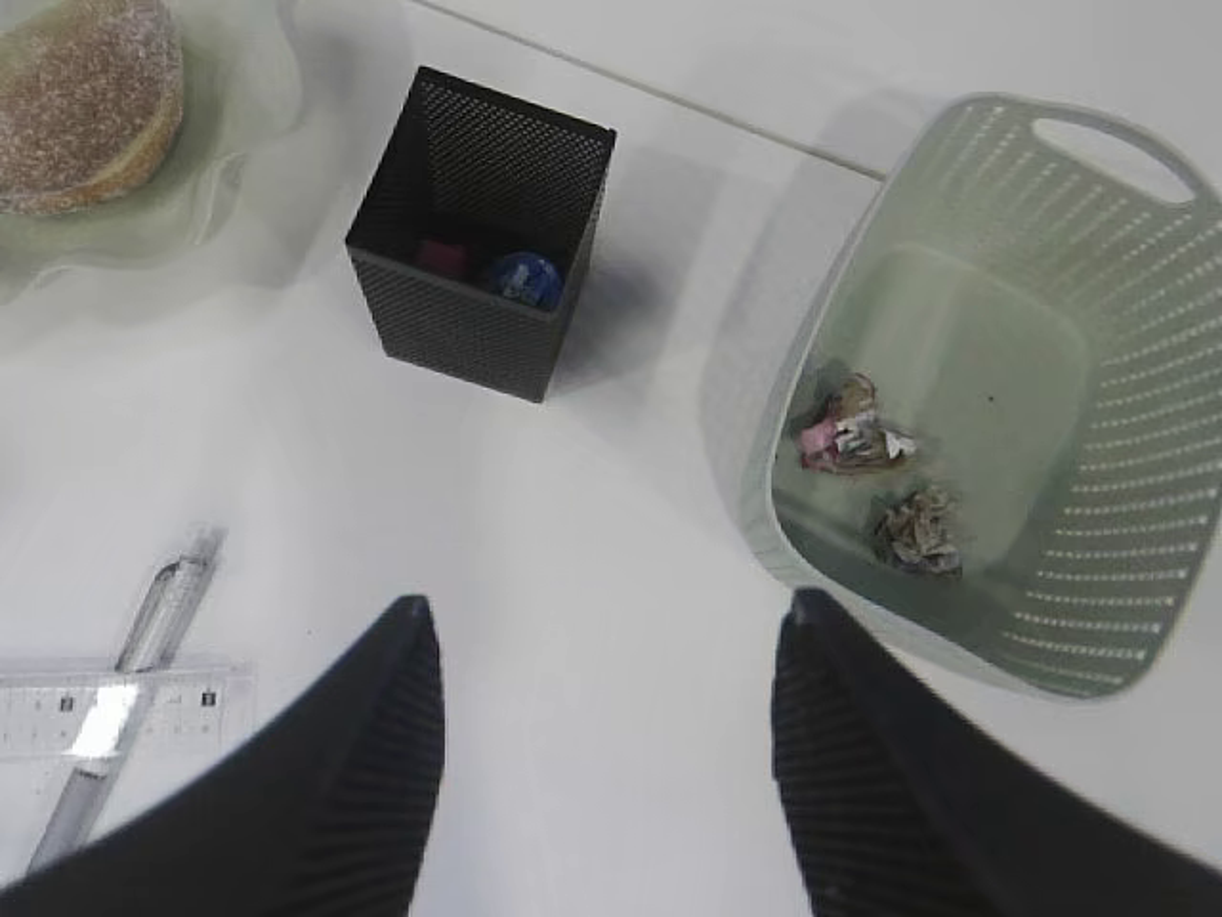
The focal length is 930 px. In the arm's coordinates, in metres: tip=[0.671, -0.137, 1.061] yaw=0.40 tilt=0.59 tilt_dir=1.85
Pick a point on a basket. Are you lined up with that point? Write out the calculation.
Basket: at (485, 170)
Where the gripper would land: (538, 589)
Offset right in the picture ≈ -0.023 m
Offset up in the picture ≈ 0.162 m
Picture right, in the arm's axes = (cos(yaw), sin(yaw)) = (cos(0.40), sin(0.40)) = (0.921, 0.389)
Picture up, in the arm's axes = (-sin(yaw), cos(yaw)) = (-0.389, 0.921)
Move = offset right * picture right + offset up * picture up = -0.023 * (0.921, 0.389) + 0.162 * (-0.389, 0.921) = (-0.084, 0.140) m
Goal = tip + move = (0.671, -0.137) + (-0.084, 0.140) = (0.587, 0.003) m
Distance to move = sqrt((-0.084)^2 + 0.140^2) = 0.163 m
Lined up (within 0.02 m)? 0.163 >= 0.02, so no
